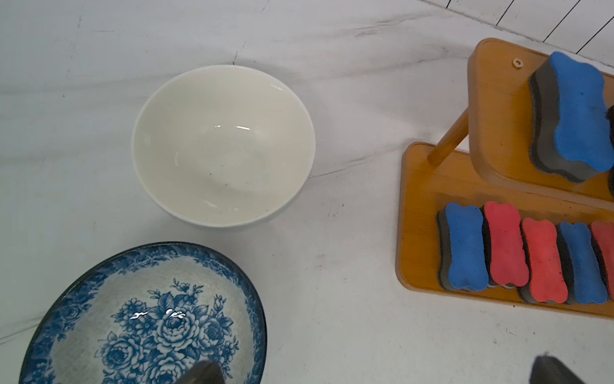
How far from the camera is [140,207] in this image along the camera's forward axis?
29.0 cm

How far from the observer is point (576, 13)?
38.6 cm

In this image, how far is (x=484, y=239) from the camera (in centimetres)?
28.1

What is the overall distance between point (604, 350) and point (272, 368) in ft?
0.991

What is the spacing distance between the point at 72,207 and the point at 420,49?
0.358m

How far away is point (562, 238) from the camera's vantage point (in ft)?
0.923

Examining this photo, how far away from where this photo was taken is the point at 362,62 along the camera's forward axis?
1.187 ft

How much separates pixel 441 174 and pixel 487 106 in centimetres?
14.0

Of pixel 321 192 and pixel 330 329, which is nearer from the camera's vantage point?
pixel 330 329

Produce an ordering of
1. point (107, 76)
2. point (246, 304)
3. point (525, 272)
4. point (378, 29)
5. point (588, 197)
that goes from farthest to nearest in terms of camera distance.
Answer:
point (378, 29)
point (107, 76)
point (525, 272)
point (246, 304)
point (588, 197)

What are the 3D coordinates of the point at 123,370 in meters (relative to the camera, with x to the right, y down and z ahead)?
(-0.112, 0.105, 0.242)

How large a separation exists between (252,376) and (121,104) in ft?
0.777

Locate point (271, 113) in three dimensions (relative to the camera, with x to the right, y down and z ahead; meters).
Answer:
(-0.025, -0.059, 0.280)

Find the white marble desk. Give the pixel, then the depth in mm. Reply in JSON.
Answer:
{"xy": [23, 86], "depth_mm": 316}

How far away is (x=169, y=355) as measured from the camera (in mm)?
250

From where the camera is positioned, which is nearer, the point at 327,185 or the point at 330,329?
the point at 330,329

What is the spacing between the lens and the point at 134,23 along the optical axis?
348 millimetres

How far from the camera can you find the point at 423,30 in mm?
388
